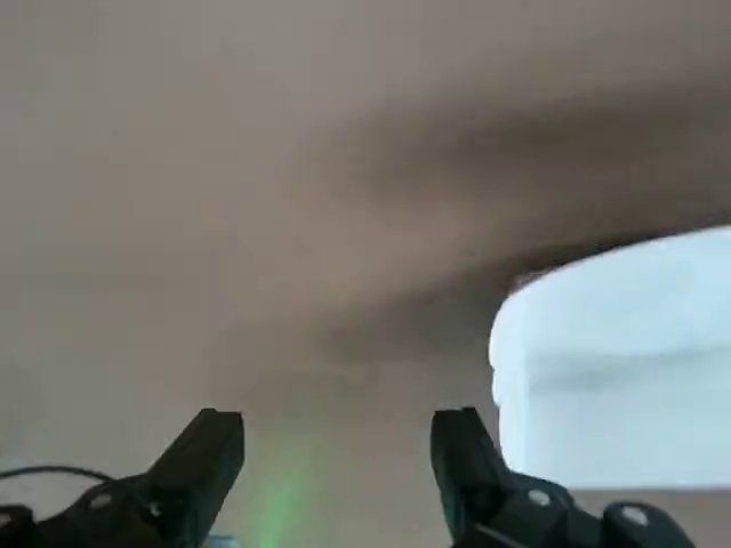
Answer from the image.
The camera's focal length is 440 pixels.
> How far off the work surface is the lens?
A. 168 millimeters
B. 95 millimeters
A
